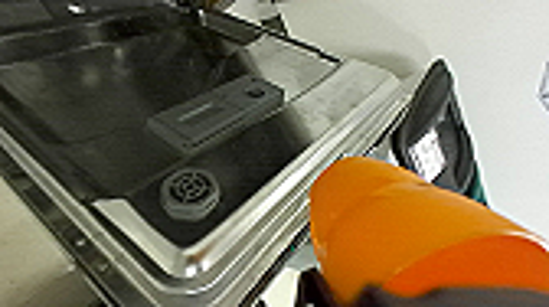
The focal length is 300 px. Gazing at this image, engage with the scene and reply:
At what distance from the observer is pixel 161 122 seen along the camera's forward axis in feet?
1.120

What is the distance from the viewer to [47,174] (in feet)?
0.978

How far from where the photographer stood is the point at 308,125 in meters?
0.382

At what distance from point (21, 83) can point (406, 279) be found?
510mm

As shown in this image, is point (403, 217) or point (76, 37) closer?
point (403, 217)

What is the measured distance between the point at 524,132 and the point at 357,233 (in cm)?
89.2

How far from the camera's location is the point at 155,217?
26.4 centimetres

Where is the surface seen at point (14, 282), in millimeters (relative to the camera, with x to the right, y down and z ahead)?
(-571, 285, 650)

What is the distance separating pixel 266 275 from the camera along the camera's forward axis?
284 mm

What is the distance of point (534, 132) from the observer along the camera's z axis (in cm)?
74.6

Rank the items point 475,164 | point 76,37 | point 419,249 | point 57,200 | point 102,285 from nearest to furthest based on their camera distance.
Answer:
point 419,249 < point 102,285 < point 57,200 < point 76,37 < point 475,164

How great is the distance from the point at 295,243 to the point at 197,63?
1.193ft

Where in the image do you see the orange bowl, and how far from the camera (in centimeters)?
(410, 236), 9.8 centimeters

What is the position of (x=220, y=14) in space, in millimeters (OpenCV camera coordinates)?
(-114, -296, 629)

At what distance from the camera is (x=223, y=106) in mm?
377

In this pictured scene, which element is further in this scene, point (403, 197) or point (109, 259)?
point (109, 259)

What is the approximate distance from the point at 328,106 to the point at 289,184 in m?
0.153

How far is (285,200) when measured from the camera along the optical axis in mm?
311

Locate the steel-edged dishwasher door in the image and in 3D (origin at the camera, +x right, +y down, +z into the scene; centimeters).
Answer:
(187, 138), at (-9.6, -1.6, 33.0)
